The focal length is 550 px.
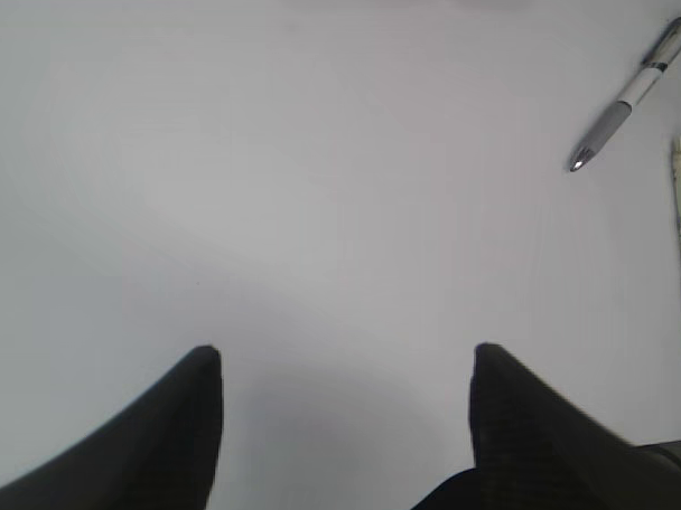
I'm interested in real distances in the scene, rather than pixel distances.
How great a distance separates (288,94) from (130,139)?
3.41 inches

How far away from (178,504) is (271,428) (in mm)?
211

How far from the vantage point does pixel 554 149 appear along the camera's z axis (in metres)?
0.336

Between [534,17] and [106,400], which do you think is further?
[534,17]

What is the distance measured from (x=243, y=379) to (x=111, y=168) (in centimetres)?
13.0

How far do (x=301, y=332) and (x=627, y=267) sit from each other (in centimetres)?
20.6

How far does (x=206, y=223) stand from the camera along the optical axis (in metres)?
0.292

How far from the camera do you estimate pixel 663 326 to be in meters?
0.350

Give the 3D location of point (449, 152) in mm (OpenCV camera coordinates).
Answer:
(64, -60, 321)

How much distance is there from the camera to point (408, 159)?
0.316 metres

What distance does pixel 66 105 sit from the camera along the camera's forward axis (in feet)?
0.914

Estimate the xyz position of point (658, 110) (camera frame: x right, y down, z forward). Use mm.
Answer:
(200, -92, 350)

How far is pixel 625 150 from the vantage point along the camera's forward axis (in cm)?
34.5

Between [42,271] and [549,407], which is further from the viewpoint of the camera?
[42,271]

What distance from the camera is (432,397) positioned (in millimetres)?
317

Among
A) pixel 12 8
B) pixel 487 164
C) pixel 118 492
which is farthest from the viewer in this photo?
pixel 487 164

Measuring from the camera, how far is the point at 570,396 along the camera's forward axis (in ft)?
1.101

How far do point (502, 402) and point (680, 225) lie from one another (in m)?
0.313

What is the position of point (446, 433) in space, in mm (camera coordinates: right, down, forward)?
(60, 102, 318)

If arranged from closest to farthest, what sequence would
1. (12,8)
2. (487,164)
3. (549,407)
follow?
1. (549,407)
2. (12,8)
3. (487,164)

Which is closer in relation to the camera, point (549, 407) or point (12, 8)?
point (549, 407)

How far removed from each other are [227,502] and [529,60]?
303 millimetres

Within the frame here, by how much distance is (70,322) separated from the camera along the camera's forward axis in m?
0.278
